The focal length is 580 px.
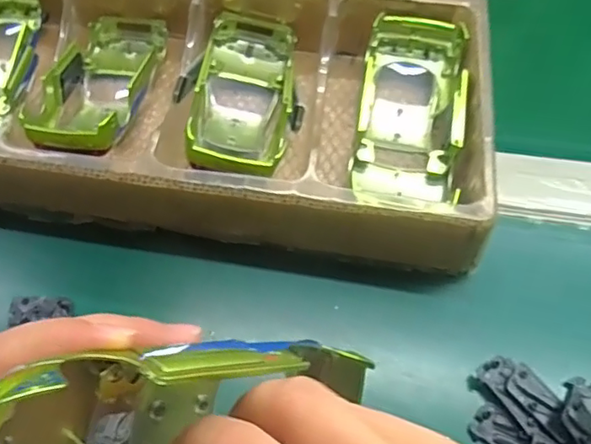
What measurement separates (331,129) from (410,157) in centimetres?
4.8

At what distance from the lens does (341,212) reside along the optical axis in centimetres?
28.2

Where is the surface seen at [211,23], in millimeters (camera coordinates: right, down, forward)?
(-54, -124, 359)

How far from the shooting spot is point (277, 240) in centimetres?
30.0

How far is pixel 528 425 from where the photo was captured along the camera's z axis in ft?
0.923

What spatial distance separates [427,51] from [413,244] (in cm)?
14.0

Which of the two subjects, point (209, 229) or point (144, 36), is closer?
point (209, 229)

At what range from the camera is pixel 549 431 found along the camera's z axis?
28.0 cm

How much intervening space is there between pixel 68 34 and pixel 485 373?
0.987 feet

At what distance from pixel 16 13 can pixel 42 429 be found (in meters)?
0.333

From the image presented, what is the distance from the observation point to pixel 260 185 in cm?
27.9

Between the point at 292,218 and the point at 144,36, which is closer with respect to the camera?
the point at 292,218

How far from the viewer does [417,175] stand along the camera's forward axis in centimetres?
33.3

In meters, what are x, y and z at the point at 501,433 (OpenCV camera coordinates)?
(0.091, 0.097, 0.281)

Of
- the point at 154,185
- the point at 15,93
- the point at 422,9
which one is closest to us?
the point at 154,185

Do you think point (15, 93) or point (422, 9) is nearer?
point (15, 93)

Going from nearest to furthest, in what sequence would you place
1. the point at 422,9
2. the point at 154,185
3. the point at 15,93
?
the point at 154,185, the point at 15,93, the point at 422,9

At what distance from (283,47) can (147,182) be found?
0.149 meters

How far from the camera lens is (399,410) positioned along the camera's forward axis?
28.3 centimetres

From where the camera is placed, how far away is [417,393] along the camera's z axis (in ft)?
0.948

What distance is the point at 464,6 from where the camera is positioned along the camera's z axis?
356mm

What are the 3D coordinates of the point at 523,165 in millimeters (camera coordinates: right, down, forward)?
(128, -32, 367)

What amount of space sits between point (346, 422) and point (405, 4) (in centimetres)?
28.6
